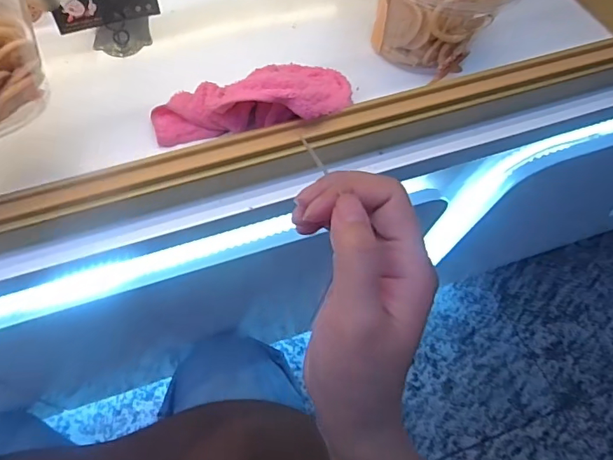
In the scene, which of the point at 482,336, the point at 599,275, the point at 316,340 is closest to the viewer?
the point at 316,340

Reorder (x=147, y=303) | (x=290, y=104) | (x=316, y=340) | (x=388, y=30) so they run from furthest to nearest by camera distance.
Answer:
(x=147, y=303) > (x=388, y=30) > (x=290, y=104) > (x=316, y=340)

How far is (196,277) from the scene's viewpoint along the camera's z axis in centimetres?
89.9

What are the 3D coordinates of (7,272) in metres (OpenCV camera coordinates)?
(-0.219, 0.031, 0.327)

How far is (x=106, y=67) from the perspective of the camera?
0.440 metres

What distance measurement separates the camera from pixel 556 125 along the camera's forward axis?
0.449 m

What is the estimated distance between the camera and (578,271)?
110.1 cm

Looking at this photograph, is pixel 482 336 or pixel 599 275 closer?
pixel 482 336

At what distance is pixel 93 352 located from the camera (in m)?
0.852

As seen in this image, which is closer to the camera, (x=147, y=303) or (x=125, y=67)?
(x=125, y=67)

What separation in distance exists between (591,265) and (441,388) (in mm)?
427

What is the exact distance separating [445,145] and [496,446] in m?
0.689

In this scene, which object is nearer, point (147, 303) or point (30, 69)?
point (30, 69)

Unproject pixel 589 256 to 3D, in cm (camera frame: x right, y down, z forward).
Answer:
(56.1, 4.1, 112.0)

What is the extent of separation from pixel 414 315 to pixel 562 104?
0.973ft

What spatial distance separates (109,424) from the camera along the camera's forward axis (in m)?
0.830

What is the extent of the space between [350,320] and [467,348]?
0.827 metres

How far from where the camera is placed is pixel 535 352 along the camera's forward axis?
39.75 inches

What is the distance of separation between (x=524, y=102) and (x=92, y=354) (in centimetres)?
78.1

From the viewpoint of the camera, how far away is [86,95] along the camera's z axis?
0.438 meters

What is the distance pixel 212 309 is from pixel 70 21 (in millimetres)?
627

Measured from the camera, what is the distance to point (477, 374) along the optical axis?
0.976m

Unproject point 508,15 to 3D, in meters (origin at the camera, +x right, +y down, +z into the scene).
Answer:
(0.192, -0.213, 0.492)
